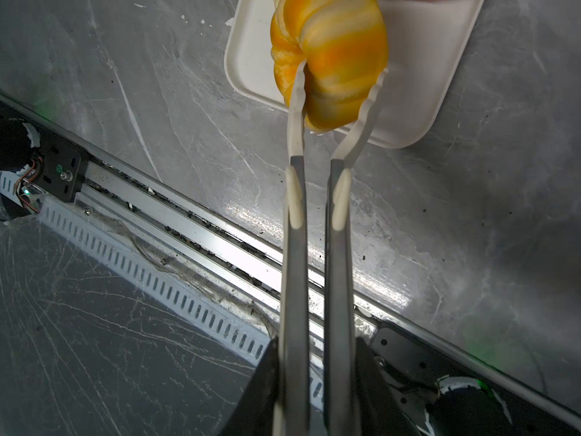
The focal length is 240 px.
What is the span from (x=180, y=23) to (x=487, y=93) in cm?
33.3

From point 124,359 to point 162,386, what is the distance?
2.53 inches

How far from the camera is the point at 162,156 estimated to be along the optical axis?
1.038ft

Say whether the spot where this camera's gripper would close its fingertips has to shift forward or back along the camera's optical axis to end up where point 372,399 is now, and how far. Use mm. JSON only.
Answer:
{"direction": "back", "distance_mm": 37}

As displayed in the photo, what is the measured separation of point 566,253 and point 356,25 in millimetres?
247

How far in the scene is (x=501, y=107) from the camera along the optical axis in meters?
0.19

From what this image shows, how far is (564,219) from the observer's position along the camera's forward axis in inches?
7.34

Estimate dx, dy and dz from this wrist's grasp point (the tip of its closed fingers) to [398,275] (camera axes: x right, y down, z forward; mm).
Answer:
(100, 6, 141)

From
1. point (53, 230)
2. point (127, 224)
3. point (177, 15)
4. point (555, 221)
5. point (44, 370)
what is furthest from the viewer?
point (44, 370)

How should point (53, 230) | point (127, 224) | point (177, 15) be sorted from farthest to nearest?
point (53, 230) > point (127, 224) > point (177, 15)

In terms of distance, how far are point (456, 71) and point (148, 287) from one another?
40.9 centimetres

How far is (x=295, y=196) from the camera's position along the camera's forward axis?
0.09 metres

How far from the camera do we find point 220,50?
0.912 ft

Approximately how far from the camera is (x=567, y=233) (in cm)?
18.6

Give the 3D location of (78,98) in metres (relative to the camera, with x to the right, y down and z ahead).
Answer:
(-0.277, -0.149, 0.351)

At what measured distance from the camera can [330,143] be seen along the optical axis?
24.7cm

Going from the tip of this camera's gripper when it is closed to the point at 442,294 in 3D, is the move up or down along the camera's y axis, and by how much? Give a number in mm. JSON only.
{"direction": "down", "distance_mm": 22}

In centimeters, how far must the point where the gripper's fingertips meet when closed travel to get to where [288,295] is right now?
3.1

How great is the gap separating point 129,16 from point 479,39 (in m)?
0.39

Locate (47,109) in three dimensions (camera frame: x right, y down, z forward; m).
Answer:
(-0.332, -0.141, 0.371)

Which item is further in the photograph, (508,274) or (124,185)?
(124,185)

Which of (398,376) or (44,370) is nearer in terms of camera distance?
(398,376)

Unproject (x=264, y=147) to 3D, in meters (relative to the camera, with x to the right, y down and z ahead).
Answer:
(-0.026, -0.073, 0.271)

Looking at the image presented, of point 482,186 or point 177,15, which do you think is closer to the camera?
point 482,186

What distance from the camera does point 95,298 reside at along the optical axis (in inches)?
14.19

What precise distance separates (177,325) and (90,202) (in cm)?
19.2

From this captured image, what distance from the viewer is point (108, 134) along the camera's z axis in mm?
341
